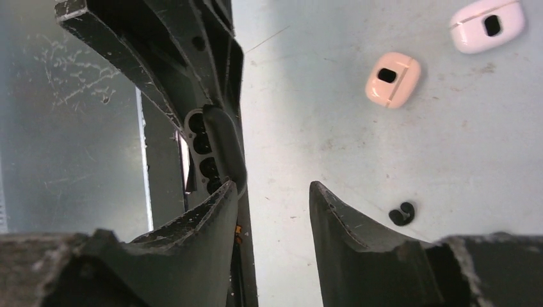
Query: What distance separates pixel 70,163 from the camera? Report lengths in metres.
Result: Around 0.450 metres.
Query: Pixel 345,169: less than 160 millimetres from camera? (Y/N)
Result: N
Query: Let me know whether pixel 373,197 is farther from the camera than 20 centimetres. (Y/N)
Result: Y
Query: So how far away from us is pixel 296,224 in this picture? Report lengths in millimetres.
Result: Roughly 333 millimetres.
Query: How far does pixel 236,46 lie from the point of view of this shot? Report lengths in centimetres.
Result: 21.3 centimetres or so.
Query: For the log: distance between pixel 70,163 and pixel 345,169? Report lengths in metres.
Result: Somewhere around 0.439 metres.
